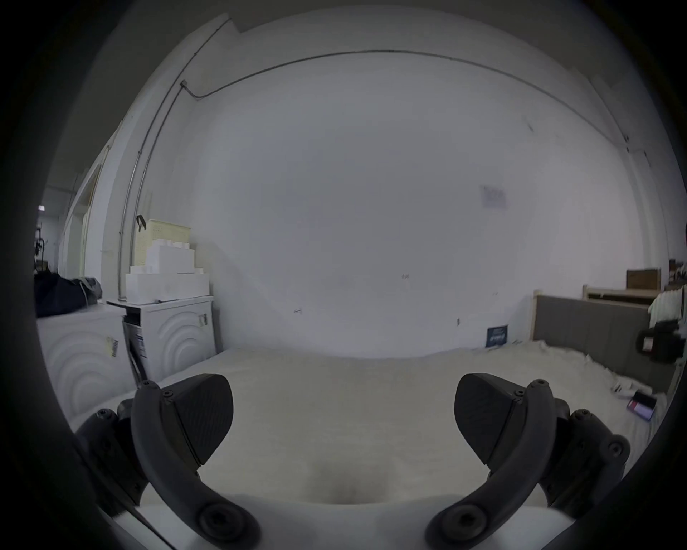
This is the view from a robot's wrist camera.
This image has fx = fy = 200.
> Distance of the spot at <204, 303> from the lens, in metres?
Close to 1.105 m.
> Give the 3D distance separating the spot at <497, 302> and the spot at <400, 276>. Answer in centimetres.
Roughly 69.4 cm.
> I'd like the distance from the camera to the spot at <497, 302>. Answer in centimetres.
Roughly 107.0 cm.
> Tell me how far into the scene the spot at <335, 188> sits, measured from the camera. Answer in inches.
Approximately 47.0 in.
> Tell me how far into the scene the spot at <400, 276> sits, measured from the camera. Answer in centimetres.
114.9 cm, roughly.
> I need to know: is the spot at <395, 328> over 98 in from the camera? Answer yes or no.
no
